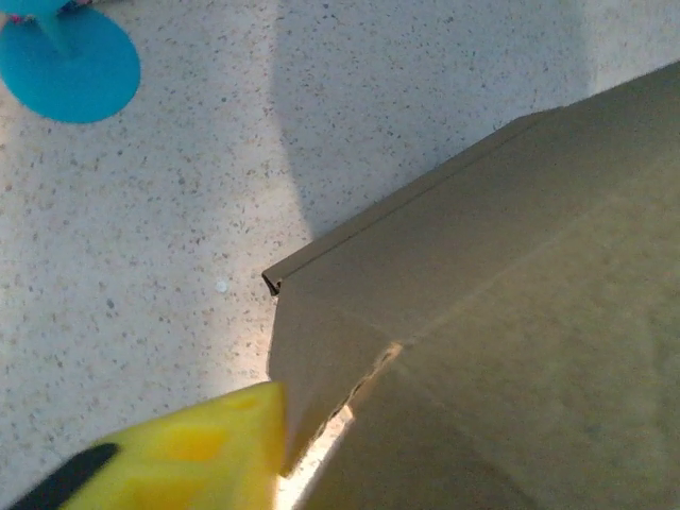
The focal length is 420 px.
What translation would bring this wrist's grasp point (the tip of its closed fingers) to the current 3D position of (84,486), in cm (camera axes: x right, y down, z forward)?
(-3.5, -0.3, -3.9)

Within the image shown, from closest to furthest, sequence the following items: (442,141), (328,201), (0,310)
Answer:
1. (0,310)
2. (328,201)
3. (442,141)

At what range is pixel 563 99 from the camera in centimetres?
37.5

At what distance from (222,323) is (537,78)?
0.339 metres

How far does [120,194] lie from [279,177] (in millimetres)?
99

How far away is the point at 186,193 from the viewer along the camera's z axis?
0.262 m

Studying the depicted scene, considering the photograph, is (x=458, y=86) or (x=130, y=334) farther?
(x=458, y=86)

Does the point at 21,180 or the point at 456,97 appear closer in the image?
the point at 21,180

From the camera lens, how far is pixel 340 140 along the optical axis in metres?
0.300

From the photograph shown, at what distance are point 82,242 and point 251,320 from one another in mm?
109

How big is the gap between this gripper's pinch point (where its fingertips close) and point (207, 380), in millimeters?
187

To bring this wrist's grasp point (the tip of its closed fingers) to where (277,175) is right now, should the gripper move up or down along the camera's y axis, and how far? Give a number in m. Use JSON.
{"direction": "up", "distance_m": 0.088}

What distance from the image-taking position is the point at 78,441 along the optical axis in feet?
0.755

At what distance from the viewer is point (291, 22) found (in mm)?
296

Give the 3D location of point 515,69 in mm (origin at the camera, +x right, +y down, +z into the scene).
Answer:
(154, -162, 360)

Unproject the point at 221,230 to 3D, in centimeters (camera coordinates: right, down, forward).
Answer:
(-7.6, -1.6, 26.7)

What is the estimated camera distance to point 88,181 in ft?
0.803

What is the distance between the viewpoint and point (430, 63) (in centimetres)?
33.2

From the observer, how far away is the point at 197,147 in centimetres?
26.7

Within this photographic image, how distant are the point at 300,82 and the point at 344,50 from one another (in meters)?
0.046

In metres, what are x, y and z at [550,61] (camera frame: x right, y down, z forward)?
(0.193, -0.177, 0.374)

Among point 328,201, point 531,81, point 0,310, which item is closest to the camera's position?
point 0,310

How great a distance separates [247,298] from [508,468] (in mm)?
224

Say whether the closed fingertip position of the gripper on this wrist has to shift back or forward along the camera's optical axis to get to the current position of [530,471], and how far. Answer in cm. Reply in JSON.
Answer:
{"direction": "back", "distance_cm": 3.4}

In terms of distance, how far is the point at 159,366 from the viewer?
24.7 cm

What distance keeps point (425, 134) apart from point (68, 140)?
243 millimetres
